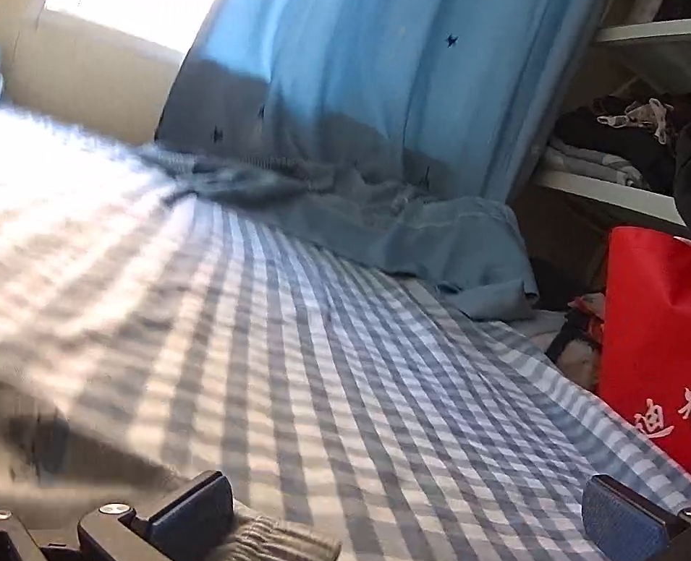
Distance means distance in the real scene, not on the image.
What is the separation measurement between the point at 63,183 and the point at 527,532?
0.669m

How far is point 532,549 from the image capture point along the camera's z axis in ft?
0.899

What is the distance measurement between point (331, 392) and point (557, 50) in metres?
1.261

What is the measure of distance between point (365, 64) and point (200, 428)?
50.54 inches

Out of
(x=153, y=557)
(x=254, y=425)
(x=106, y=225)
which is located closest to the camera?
(x=153, y=557)

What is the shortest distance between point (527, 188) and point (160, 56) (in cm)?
101.6

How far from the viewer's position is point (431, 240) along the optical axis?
116.7 centimetres

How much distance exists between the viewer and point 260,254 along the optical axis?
0.728 metres

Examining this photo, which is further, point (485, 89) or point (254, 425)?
point (485, 89)

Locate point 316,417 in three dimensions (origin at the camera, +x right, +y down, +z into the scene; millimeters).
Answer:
(-19, 86, 334)

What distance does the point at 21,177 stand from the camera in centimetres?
58.3

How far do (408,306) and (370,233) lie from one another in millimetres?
407

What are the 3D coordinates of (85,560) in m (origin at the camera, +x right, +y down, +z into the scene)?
(-0.045, 0.045, 0.074)

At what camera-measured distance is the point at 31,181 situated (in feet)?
1.941

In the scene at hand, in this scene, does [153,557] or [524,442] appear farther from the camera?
[524,442]

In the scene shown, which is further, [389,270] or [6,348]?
[389,270]

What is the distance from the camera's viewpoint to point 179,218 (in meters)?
0.731

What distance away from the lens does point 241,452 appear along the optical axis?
0.846 ft

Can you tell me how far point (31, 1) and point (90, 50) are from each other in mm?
257

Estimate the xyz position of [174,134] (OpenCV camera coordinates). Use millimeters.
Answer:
(-433, -373, 1283)

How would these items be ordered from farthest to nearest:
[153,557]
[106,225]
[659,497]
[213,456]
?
[106,225], [659,497], [213,456], [153,557]

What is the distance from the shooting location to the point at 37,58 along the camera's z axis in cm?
119.1

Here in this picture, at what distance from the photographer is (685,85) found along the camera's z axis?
4.171ft
